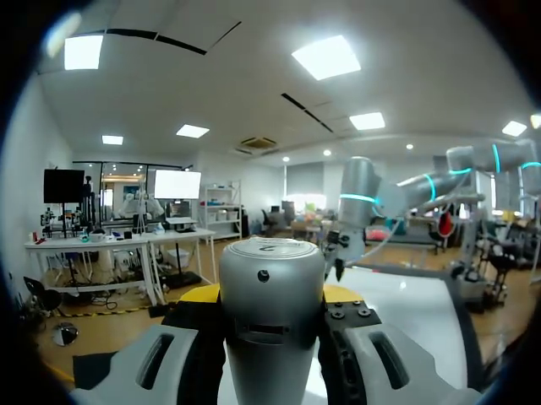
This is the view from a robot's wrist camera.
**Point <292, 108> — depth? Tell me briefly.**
About 2.62 m.

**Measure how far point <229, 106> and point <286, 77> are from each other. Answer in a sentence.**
I'd say 1.13 m.

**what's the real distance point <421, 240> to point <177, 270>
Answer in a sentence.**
It's about 3.19 m.

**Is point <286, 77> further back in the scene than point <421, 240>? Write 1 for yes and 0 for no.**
1

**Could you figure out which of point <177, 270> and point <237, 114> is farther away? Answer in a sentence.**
The farther one is point <237, 114>.

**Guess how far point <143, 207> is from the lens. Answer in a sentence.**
Point <143, 207> sits about 2.22 m away.

